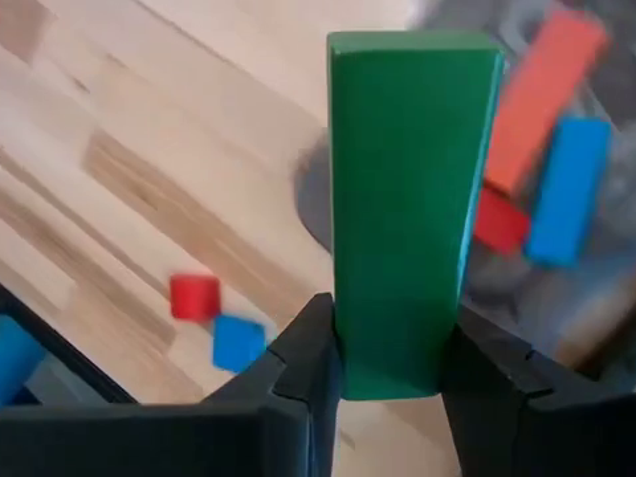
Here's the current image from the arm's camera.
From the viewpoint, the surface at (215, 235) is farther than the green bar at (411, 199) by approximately 242 mm.
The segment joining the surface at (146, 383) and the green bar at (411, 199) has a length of 349 mm.
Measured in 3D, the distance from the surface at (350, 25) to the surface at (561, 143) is 140 mm.
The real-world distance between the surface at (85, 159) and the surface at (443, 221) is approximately 340 mm.
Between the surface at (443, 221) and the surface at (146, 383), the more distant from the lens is the surface at (146, 383).
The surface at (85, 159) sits 343 mm from the camera.
